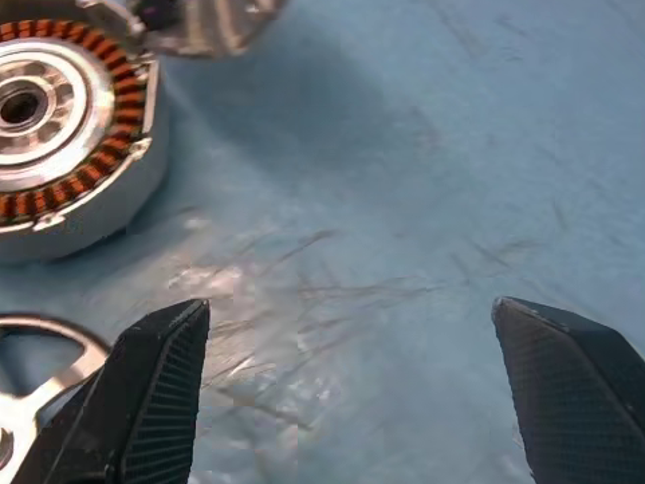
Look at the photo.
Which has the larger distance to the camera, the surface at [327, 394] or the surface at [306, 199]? surface at [306, 199]
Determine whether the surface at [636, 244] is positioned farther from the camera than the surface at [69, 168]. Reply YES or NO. YES.
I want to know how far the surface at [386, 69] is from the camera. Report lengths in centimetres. 21.2
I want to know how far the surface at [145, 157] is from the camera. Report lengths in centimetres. 16.5
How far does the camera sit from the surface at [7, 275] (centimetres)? 16.6
